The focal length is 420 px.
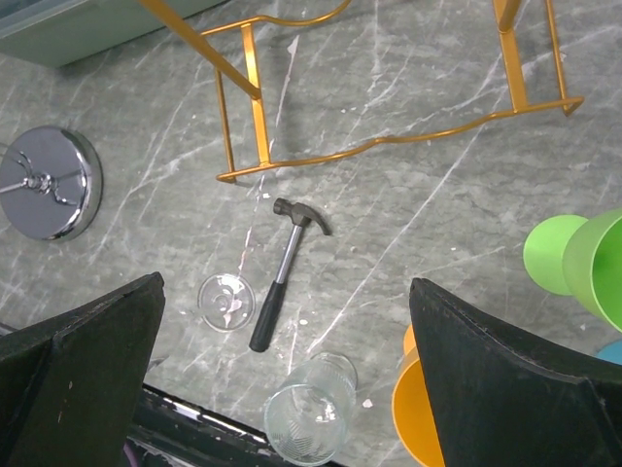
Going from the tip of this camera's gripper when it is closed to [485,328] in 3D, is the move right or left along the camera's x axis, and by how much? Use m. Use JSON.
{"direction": "right", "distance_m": 0.049}

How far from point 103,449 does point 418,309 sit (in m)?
0.097

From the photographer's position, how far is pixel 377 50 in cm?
43.4

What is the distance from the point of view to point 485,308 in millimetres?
413

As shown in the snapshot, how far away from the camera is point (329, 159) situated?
439 millimetres

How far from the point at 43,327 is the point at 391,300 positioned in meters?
0.371

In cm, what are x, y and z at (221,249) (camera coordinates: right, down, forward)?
(-10.2, 1.8, 47.7)

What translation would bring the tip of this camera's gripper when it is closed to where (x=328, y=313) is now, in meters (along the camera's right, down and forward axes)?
(0.027, 0.067, 0.300)

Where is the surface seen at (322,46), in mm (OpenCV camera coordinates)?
(12, -199, 447)

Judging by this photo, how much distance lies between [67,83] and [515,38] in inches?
20.17

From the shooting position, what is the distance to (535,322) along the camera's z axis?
403 mm

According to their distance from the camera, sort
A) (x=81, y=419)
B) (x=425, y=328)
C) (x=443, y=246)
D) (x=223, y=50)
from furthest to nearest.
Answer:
1. (x=223, y=50)
2. (x=443, y=246)
3. (x=425, y=328)
4. (x=81, y=419)

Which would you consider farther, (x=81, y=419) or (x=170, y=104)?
(x=170, y=104)

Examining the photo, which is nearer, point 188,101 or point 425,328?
point 425,328

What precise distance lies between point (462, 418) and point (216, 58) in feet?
1.027

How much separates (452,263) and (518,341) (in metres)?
0.345

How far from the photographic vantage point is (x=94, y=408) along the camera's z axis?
0.326 feet

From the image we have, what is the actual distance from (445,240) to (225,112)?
275 millimetres

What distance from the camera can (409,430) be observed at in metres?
0.275

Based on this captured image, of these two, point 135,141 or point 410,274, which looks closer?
point 410,274

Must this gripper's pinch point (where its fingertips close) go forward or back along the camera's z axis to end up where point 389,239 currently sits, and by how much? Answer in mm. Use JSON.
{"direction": "forward", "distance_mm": 285}

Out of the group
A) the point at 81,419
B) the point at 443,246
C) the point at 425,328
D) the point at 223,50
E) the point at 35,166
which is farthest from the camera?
the point at 35,166

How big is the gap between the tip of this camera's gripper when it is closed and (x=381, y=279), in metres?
0.300

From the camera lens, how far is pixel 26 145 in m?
0.516

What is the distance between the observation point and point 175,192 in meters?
0.489

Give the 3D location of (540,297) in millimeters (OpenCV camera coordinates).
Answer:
(217, 60, 402)

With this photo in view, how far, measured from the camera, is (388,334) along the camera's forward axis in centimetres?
43.5
